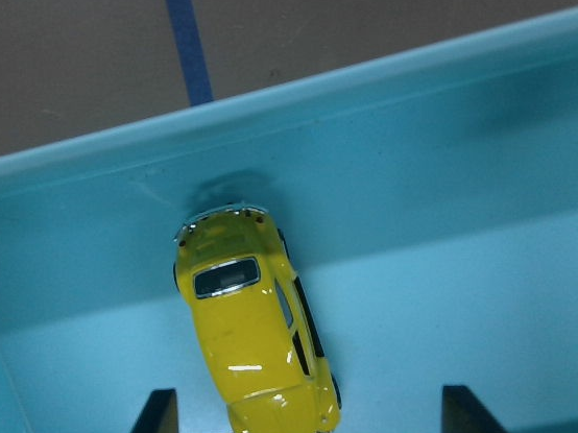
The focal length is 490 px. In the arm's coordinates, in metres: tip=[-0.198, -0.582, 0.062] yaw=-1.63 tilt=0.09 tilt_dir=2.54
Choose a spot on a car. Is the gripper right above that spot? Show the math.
Car: at (235, 274)
Spot straight below the gripper: (305, 363)
Error right in the picture ≈ -0.025 m
Error up in the picture ≈ 0.037 m
Picture right, in the arm's axes = (cos(yaw), sin(yaw)) = (cos(-1.63), sin(-1.63)) = (-0.059, -0.998)
Picture up, in the arm's axes = (-sin(yaw), cos(yaw)) = (0.998, -0.059)
Move = error right × picture right + error up × picture up = -0.025 × (-0.059, -0.998) + 0.037 × (0.998, -0.059) = (0.038, 0.023) m
New position = tip + move = (-0.198, -0.582) + (0.038, 0.023) = (-0.160, -0.559) m
Distance to move = √(0.038² + 0.023²) = 0.044 m
Lined up (within 0.02 m)? 0.044 ≥ 0.02, so no
